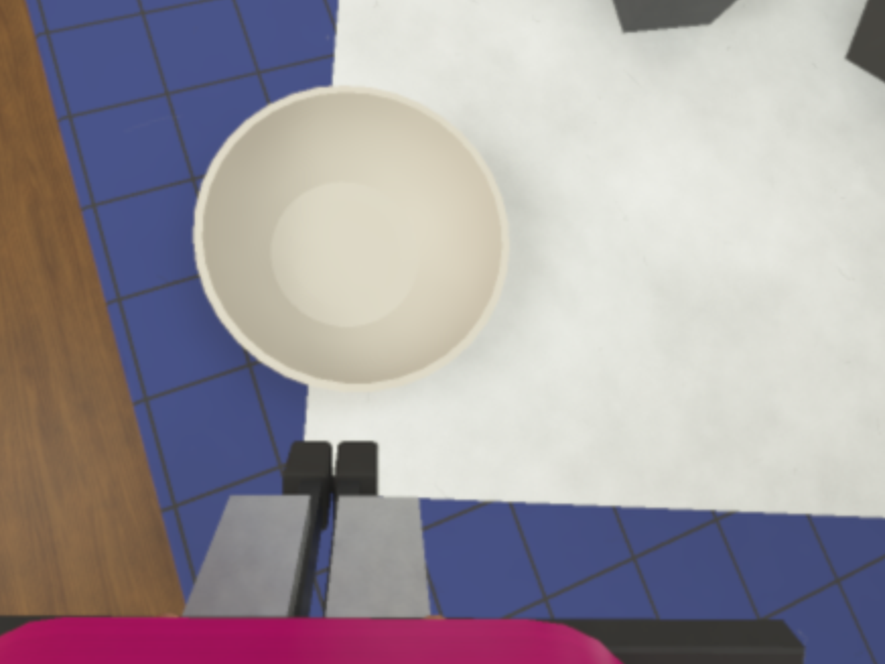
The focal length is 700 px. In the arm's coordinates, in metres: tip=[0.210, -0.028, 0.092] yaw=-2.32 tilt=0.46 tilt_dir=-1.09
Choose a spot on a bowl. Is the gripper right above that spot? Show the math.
Bowl: at (352, 238)
Spot straight below the gripper: (302, 450)
Offset right in the picture ≈ 0.018 m
Offset up in the picture ≈ 0.088 m
Picture right, in the arm's axes = (cos(yaw), sin(yaw)) = (cos(-2.32), sin(-2.32)) = (-0.681, -0.732)
Picture up, in the arm's axes = (-sin(yaw), cos(yaw)) = (0.732, -0.681)
Move = offset right · picture right + offset up · picture up = 0.018 · (-0.681, -0.732) + 0.088 · (0.732, -0.681) = (0.052, -0.073) m
New position = tip + move = (0.210, -0.028) + (0.052, -0.073) = (0.262, -0.101) m
Length of the move = √(0.052² + (-0.073)²) = 0.090 m
Lined up (within 0.02 m)? 0.090 ≥ 0.02, so no
